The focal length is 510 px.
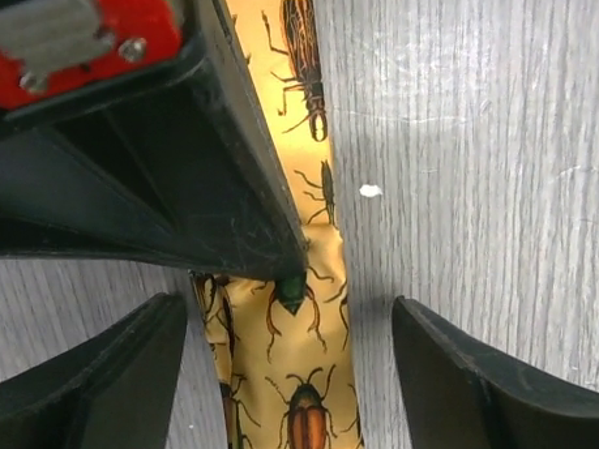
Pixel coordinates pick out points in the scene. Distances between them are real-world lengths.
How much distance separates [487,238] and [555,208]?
0.02 m

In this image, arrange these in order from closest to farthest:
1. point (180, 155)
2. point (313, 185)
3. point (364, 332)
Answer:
point (180, 155) → point (313, 185) → point (364, 332)

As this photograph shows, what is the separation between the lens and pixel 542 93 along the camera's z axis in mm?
138

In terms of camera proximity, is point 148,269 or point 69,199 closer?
point 69,199

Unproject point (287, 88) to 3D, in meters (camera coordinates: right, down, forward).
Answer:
(-0.003, -0.032, 0.121)

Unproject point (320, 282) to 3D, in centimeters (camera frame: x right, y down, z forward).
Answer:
(0.5, 1.5, 12.9)

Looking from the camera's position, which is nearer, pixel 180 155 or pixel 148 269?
pixel 180 155

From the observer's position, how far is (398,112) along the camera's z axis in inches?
5.43

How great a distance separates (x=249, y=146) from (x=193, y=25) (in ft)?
0.09

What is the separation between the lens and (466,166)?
143mm

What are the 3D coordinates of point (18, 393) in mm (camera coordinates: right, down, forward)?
(-42, 25, 75)

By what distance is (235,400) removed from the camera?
131 millimetres

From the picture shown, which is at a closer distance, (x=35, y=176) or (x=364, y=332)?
(x=35, y=176)

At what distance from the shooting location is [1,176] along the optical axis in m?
0.08

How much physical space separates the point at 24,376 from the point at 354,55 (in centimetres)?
10.4

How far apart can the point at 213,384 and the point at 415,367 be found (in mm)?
71

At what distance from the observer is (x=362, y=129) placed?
0.455ft

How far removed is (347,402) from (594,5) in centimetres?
12.0

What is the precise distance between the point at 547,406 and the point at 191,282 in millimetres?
106

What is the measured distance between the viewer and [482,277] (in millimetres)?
153

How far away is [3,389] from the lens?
0.254 feet

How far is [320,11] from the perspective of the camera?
129 mm

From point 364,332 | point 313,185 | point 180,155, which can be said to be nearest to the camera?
point 180,155
